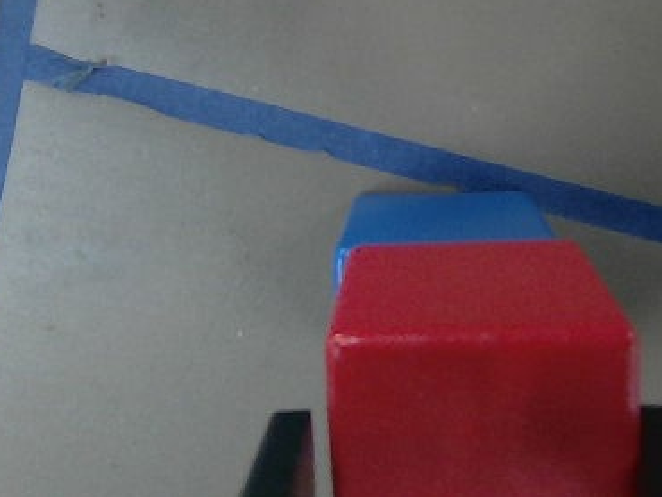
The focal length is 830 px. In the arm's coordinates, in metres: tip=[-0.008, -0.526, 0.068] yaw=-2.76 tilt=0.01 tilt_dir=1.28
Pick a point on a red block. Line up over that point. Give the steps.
Red block: pixel (485, 356)
Where the gripper would land: (472, 449)
Offset right in the image ≈ 0.000 m
Offset up in the image ≈ 0.028 m
Image right, in the arm's axes = (cos(yaw), sin(yaw)) = (cos(-2.76), sin(-2.76)) = (-0.928, -0.372)
Image up, in the arm's axes = (-sin(yaw), cos(yaw)) = (0.372, -0.928)
Move = offset right × image right + offset up × image up = 0.000 × (-0.928, -0.372) + 0.028 × (0.372, -0.928) = (0.010, -0.026) m
New position = tip + move = (-0.008, -0.526) + (0.010, -0.026) = (0.002, -0.552) m
Length of the move = √(0.010² + (-0.026)²) = 0.028 m
Lined up already (within 0.02 m)? 0.028 ≥ 0.02, so no
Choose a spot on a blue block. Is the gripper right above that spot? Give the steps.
Blue block: pixel (466, 217)
Where the gripper would land: (472, 449)
Offset right in the image ≈ 0.002 m
Offset up in the image ≈ 0.036 m
Image right, in the arm's axes = (cos(yaw), sin(yaw)) = (cos(-2.76), sin(-2.76)) = (-0.928, -0.372)
Image up, in the arm's axes = (-sin(yaw), cos(yaw)) = (0.372, -0.928)
Move = offset right × image right + offset up × image up = 0.002 × (-0.928, -0.372) + 0.036 × (0.372, -0.928) = (0.012, -0.034) m
New position = tip + move = (-0.008, -0.526) + (0.012, -0.034) = (0.004, -0.560) m
Length of the move = √(0.012² + (-0.034)²) = 0.036 m
Lined up (within 0.02 m)? 0.036 ≥ 0.02, so no
